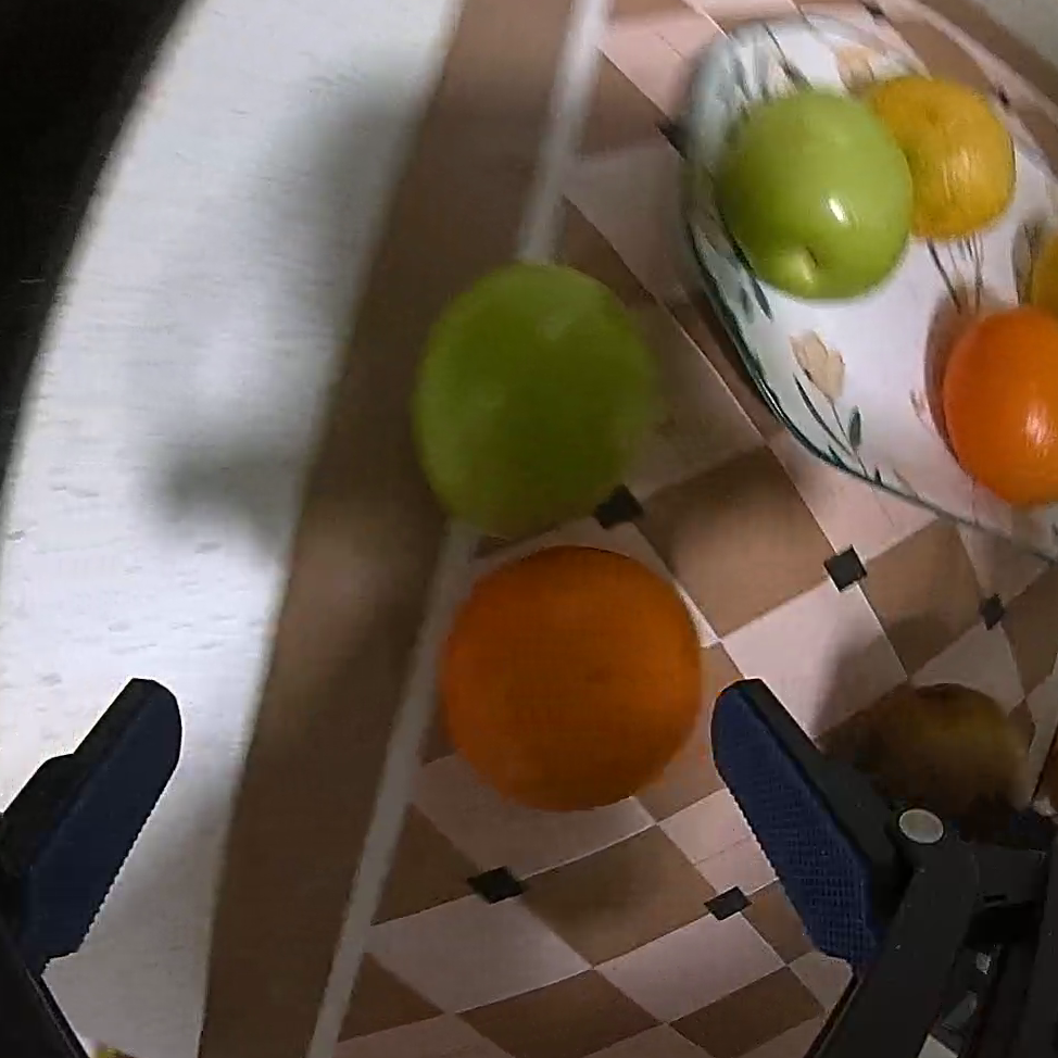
Toward the orange @ x=574, y=667, the floral plate @ x=851, y=374 must move in the image in this vertical direction: down.
For horizontal centring in the image, the floral plate @ x=851, y=374 has to move to the left.
To be in the horizontal centre of the wrist-camera image, the green apple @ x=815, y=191 would need to be nudged to the left.
Horizontal move in the image needed to bring the green fruit @ x=537, y=393 to the green apple: right.
If the orange @ x=574, y=667 were picked up and set down at the floral plate @ x=851, y=374, it would have traveled across the image to the right.
Toward the green apple, the green fruit @ x=537, y=393 must move in the image in this vertical direction: up.
